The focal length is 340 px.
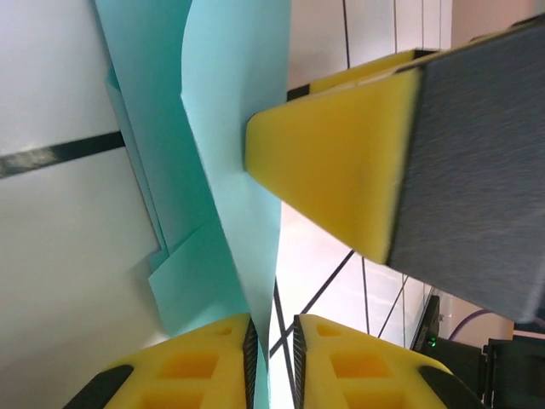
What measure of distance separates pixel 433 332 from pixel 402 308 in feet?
0.568

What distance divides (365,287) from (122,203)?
19.9cm

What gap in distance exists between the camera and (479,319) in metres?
0.672

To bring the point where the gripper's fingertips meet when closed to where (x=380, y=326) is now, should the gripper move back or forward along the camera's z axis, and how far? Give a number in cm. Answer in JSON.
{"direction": "forward", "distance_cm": 18.6}

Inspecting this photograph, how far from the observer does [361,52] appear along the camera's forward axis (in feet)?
0.669

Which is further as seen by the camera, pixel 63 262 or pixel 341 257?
pixel 341 257

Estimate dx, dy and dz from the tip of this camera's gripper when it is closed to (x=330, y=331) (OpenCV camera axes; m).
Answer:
(0.013, -0.005, -0.015)

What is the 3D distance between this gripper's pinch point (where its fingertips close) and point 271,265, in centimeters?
1.8

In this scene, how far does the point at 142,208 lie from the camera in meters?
0.088

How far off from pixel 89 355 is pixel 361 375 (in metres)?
0.063

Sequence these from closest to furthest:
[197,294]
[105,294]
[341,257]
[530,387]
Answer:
[105,294], [197,294], [341,257], [530,387]

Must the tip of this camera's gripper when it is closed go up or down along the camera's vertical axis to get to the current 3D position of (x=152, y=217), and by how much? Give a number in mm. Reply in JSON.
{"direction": "up", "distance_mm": 31}

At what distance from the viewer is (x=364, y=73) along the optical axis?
12.0 centimetres

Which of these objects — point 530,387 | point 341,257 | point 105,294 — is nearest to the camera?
point 105,294

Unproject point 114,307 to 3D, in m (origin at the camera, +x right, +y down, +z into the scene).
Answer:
(-0.039, 0.025, 0.083)

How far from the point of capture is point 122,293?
0.278 feet

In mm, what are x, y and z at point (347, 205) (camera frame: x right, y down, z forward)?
(15, 0, 64)

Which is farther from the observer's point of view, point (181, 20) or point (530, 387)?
point (530, 387)

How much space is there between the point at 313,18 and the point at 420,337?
402 mm

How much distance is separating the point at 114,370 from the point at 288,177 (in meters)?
0.050

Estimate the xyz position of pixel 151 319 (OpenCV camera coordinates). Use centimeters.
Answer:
(-3.3, 3.1, 9.3)

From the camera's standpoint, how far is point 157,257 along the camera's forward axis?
9.2 cm

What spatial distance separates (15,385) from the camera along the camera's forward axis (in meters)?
0.067

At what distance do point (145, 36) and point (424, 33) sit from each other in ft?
1.130

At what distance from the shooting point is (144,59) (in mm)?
85

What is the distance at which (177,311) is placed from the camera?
0.323 ft
